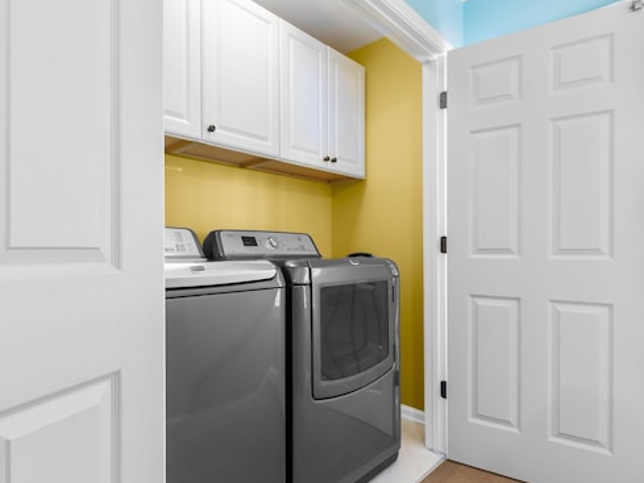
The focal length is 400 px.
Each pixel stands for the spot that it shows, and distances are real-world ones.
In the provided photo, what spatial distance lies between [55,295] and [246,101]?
1633 millimetres

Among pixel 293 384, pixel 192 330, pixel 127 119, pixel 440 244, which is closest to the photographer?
pixel 127 119

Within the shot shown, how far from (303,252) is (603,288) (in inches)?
56.3

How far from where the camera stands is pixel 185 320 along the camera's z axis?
1.12 meters

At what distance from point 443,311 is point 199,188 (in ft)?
4.81

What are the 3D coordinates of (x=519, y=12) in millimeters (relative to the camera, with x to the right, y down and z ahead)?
(1021, -1187, 2151)

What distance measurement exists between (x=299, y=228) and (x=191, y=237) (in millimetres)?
990

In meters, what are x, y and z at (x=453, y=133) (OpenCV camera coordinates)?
(0.67, -0.55, 2.10)

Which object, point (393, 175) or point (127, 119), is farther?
point (393, 175)

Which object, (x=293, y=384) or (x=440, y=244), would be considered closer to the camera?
(x=293, y=384)

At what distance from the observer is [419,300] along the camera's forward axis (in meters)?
2.57

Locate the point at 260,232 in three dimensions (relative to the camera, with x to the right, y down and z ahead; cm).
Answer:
(-34, -5, 215)

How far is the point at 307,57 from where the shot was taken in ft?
7.70

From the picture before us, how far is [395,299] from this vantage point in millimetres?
2016

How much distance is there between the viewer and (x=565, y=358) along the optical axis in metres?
1.79

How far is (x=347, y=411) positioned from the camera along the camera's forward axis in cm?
166

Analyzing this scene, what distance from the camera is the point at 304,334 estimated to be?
150 centimetres

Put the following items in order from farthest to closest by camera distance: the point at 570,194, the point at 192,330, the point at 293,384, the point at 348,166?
the point at 348,166, the point at 570,194, the point at 293,384, the point at 192,330

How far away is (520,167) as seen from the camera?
192 centimetres

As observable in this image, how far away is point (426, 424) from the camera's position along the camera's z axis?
2166 mm

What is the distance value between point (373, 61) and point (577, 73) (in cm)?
136

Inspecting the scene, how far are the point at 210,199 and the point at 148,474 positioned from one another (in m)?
1.68
